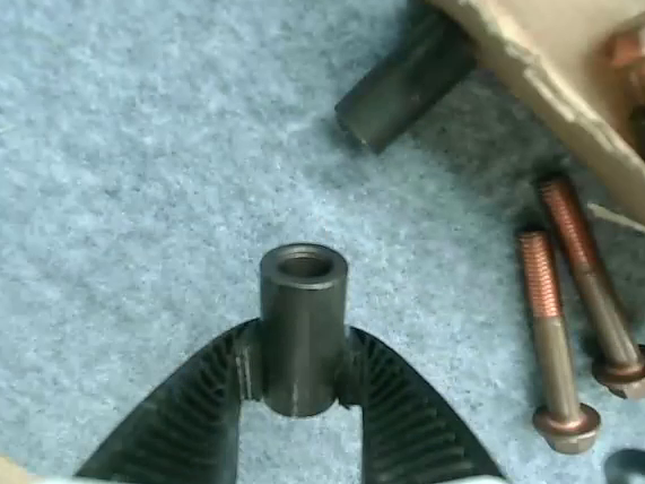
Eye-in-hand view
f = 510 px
If I'm looking through this camera, how far away is the held sleeve at (303, 320)? roughly 10.5 cm
How far is point (538, 111) from where the picture was taken? roughly 12.4 cm
Point (586, 285): less than 7.9 cm from camera? no
Please tell me the depth of point (165, 266) as seen from the camera. roughly 16.0 cm
What's the distance between the held sleeve at (303, 320) and point (543, 102)? roughly 6.5 cm
How far is point (384, 374) from where the picture was taken? roughly 10.7 cm
How far away does point (358, 146) sit from the point where this was shot? roughly 14.4 cm
